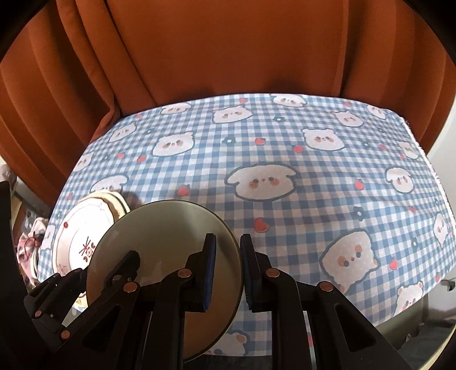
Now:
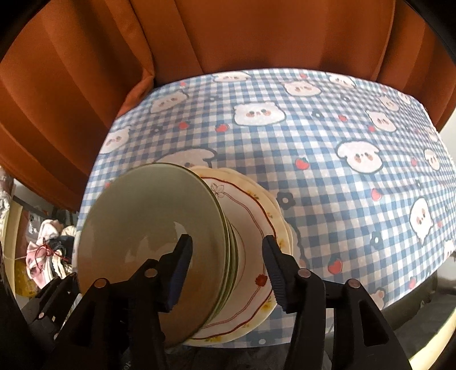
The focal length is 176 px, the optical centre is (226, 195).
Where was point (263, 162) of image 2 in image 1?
[153, 188]
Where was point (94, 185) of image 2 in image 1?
[64, 195]
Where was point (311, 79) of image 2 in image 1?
[249, 103]
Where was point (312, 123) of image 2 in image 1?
[216, 150]
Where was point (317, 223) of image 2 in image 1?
hidden
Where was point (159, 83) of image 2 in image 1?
[124, 115]
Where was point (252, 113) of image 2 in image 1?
[168, 144]
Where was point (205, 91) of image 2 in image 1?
[149, 124]
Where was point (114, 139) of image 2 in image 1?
[83, 161]
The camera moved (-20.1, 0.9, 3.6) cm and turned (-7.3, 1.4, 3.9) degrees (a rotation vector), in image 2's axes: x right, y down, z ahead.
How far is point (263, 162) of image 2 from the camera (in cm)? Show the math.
Match in image 1: (153, 188)
Lens distortion: too large to triangulate
Depth ≈ 26.4 cm
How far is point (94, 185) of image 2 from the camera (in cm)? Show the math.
Match in image 1: (64, 195)
Lens distortion: too large to triangulate
Depth ≈ 29.3 cm
